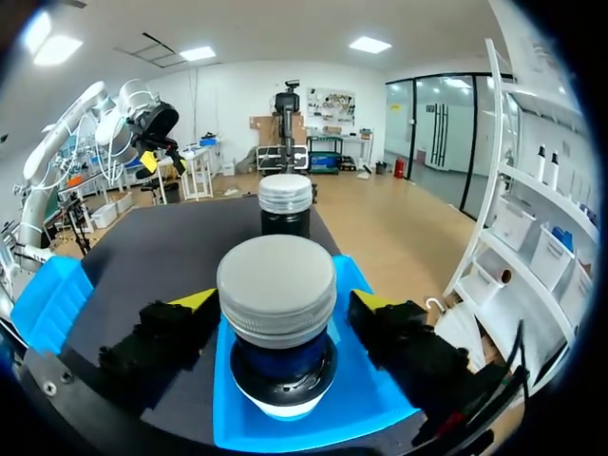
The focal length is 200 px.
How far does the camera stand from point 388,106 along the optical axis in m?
3.864

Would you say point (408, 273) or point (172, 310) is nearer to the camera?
point (172, 310)

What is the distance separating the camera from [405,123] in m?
3.460

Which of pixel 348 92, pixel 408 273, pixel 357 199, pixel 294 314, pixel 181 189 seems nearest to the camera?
pixel 294 314

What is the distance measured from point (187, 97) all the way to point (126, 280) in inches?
179.79

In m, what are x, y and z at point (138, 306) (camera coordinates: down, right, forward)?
(0.145, -0.266, 0.247)

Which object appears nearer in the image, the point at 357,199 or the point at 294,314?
the point at 294,314

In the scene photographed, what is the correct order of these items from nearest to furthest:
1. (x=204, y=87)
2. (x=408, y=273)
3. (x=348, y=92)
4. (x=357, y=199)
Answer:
(x=408, y=273) → (x=357, y=199) → (x=204, y=87) → (x=348, y=92)

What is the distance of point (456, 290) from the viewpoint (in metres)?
0.983

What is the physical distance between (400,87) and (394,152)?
1.582m

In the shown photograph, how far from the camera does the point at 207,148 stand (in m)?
2.405

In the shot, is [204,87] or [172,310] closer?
[172,310]

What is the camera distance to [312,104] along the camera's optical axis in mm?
3802

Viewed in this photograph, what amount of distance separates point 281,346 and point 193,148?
2685 millimetres

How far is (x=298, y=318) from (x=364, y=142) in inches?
188.80

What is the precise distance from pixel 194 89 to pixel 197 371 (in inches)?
188.05

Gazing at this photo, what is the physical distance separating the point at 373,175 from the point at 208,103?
3.858 metres

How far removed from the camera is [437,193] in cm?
297.6

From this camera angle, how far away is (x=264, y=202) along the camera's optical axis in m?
0.145

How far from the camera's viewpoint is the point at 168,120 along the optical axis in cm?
34.3

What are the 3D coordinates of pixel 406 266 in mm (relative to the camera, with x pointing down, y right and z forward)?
(375, 961, 1486)

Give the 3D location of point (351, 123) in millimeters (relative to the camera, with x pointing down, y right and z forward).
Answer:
(-2265, 1358, 4090)

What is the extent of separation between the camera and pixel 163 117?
32.6cm
